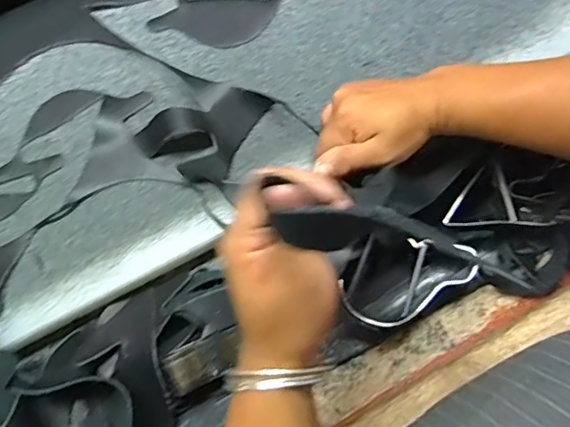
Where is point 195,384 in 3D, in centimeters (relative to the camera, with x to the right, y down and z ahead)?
(-7.3, 13.9, 44.7)

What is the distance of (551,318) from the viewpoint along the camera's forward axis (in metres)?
0.437

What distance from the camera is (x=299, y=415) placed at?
0.310m

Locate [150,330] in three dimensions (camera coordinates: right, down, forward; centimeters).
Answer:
(-11.7, 10.0, 47.0)

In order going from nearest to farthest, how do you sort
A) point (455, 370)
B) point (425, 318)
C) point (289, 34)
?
point (455, 370)
point (425, 318)
point (289, 34)

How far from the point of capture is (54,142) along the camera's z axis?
50.5 centimetres

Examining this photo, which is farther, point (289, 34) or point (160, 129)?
point (289, 34)

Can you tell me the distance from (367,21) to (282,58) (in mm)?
93

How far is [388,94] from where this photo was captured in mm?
412

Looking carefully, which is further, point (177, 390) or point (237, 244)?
point (177, 390)

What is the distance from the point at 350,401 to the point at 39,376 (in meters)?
0.265

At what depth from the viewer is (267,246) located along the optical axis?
27.9 cm

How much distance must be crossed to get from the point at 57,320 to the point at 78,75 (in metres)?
0.236

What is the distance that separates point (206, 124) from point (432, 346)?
10.96 inches

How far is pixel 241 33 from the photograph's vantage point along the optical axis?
1.728ft

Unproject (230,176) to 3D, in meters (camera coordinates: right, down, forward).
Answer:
(-0.050, -0.034, 0.485)

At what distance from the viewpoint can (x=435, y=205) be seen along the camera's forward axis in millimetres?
479

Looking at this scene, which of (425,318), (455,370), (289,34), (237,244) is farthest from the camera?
(289,34)

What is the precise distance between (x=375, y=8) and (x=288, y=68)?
109mm

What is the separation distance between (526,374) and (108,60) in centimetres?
45.5

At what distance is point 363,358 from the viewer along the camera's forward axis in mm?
466

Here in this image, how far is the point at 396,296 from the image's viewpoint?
18.72 inches
